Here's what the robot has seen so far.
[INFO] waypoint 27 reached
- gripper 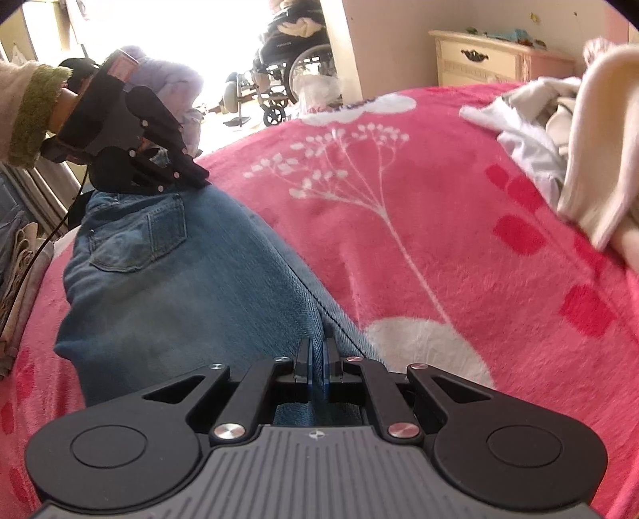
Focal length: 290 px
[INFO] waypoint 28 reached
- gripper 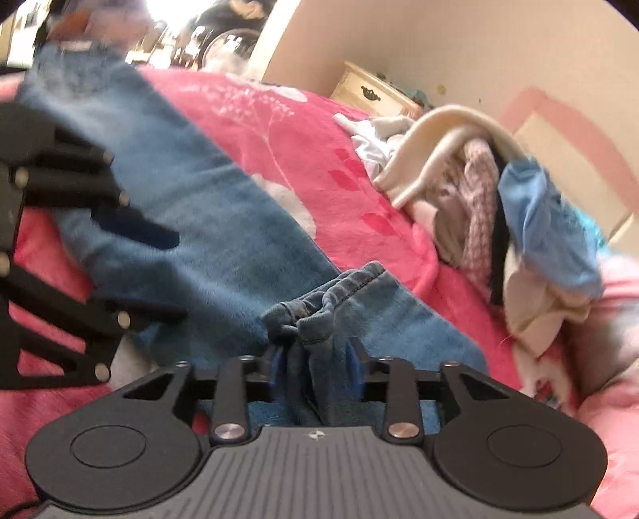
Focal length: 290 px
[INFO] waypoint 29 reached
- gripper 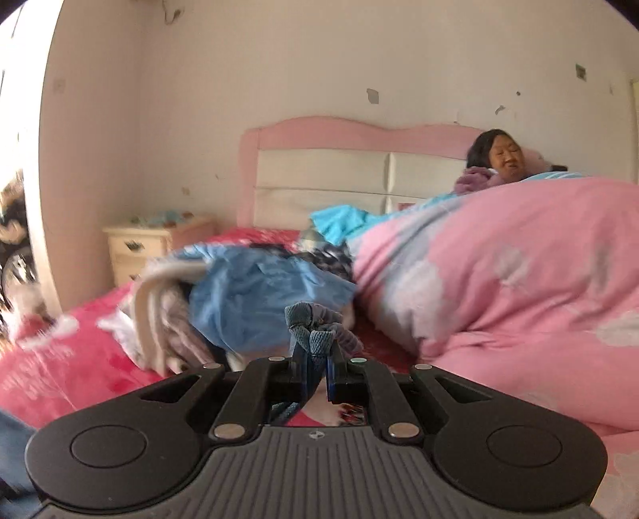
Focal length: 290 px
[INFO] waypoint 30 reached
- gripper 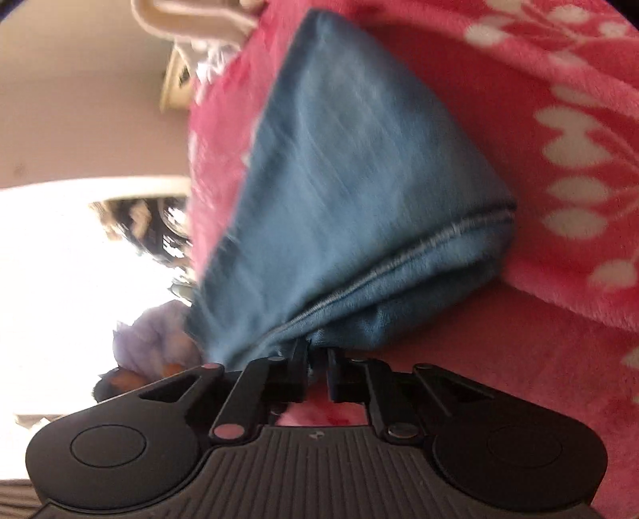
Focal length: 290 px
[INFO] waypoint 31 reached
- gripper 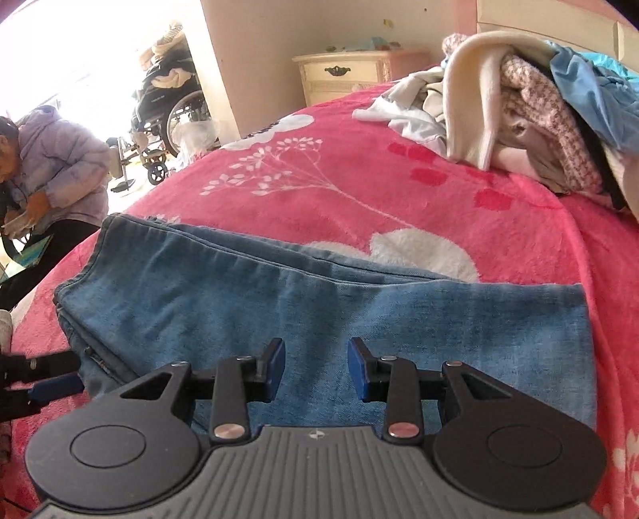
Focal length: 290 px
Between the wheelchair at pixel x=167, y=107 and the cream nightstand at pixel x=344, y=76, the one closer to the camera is the cream nightstand.
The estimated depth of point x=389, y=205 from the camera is 30 cm.
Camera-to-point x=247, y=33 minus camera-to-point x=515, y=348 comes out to 93 cm.
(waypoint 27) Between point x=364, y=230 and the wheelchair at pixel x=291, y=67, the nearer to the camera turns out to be point x=364, y=230.
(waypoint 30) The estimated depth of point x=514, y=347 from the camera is 9 cm.
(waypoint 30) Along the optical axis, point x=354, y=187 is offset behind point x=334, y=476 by 8 cm.
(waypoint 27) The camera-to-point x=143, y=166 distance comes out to 25 cm.
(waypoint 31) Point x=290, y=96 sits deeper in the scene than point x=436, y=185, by 108 cm.
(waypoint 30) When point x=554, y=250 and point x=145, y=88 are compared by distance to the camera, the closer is point x=554, y=250.
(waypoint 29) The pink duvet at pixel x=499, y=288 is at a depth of 28 cm.
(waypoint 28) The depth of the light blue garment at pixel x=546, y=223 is 28 cm.
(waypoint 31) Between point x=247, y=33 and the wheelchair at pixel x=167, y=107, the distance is 65 cm.
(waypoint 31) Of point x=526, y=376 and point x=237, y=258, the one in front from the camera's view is point x=526, y=376.
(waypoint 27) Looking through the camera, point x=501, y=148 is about 28 cm away.
